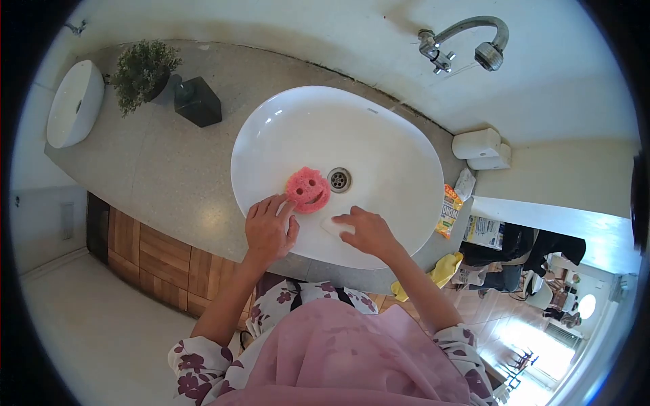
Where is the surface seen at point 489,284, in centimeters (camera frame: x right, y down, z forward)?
(148.5, 75.5, 139.2)

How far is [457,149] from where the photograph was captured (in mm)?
591

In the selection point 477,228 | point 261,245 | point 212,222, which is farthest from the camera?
point 477,228

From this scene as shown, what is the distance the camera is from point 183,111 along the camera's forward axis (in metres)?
0.333

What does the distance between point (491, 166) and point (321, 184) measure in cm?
57.1

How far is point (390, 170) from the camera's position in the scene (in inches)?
19.15

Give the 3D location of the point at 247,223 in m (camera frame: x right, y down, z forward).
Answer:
(-0.150, 0.039, 0.366)

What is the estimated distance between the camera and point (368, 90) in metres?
0.536

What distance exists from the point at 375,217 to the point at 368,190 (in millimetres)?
148

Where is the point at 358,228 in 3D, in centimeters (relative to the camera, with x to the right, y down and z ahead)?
(5.6, 4.8, 38.5)

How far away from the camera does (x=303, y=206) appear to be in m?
0.449

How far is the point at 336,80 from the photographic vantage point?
0.522m

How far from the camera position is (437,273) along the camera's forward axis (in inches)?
24.09

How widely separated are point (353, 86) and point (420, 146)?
26.0 cm

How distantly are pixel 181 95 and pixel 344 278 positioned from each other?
0.614m

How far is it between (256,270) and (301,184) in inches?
8.00

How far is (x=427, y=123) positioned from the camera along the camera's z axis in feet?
1.922

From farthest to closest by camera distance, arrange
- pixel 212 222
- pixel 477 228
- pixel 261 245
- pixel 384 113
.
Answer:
1. pixel 477 228
2. pixel 212 222
3. pixel 384 113
4. pixel 261 245

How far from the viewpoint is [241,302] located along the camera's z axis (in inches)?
12.67

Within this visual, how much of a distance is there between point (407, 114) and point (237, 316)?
67.9 centimetres

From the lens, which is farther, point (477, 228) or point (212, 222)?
point (477, 228)
